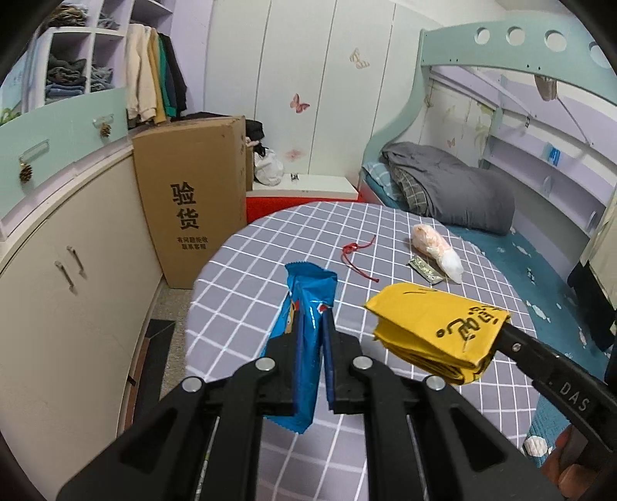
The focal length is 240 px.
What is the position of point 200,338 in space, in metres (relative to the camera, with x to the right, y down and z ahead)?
(-0.119, 0.088, 0.228)

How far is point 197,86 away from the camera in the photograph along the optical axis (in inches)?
40.52

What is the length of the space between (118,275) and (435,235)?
1005 millimetres

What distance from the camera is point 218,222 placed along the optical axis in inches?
37.48

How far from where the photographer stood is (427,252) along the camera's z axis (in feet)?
1.237

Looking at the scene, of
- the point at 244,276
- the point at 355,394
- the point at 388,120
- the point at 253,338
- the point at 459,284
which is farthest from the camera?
the point at 388,120

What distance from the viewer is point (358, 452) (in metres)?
0.151

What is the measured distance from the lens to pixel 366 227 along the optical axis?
17.69 inches

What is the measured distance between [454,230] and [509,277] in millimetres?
409

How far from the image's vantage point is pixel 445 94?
1232mm

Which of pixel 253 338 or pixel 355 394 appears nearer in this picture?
pixel 355 394

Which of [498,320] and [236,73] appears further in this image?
[236,73]

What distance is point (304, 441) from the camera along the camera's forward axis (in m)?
0.158

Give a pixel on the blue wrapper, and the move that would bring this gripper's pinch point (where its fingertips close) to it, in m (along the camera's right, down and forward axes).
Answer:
[304,305], offset (-0.003, -0.011, -0.012)

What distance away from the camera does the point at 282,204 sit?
133.5 cm

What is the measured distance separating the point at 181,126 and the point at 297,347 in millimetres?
948

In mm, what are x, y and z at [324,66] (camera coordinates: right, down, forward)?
(87, -1182, 1117)

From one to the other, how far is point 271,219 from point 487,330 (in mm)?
395
